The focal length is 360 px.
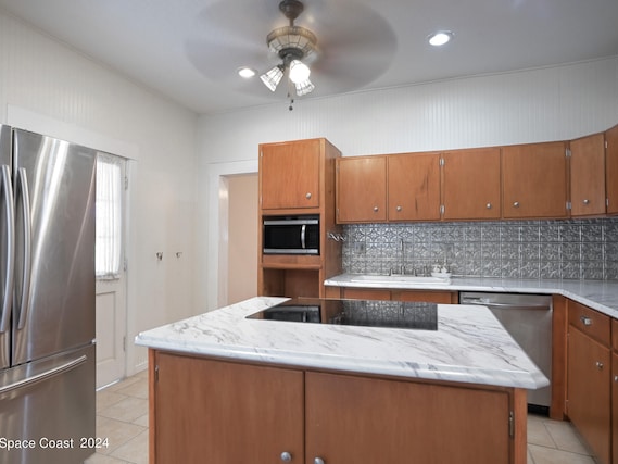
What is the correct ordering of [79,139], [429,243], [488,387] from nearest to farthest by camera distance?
[488,387]
[79,139]
[429,243]

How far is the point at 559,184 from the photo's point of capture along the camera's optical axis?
2888 millimetres

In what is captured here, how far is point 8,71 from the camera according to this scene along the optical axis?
233 centimetres

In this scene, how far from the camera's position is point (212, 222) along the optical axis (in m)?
4.17

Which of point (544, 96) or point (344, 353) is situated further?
point (544, 96)

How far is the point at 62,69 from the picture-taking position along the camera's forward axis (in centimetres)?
269

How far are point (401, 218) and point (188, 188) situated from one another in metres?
2.42

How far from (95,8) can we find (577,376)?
12.7 feet

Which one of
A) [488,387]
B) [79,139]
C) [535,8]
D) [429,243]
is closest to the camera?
[488,387]

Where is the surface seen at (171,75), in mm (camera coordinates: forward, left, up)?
(3259, 1258, 1425)

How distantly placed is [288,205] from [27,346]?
2.11 m

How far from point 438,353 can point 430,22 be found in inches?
92.8

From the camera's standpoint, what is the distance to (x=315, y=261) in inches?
125

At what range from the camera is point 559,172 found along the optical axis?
2.89 m

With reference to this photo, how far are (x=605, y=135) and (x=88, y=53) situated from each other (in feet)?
13.1

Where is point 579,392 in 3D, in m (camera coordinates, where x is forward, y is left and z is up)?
(2.25, -1.66, -0.99)

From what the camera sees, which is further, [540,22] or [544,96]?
[544,96]

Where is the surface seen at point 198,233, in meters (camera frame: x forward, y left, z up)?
(4.21, 1.30, -0.01)

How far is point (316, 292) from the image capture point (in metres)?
3.58

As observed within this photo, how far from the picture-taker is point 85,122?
2869mm

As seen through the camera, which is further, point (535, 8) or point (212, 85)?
point (212, 85)

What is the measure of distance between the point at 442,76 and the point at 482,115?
511 mm

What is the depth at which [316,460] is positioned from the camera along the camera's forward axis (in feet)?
3.38
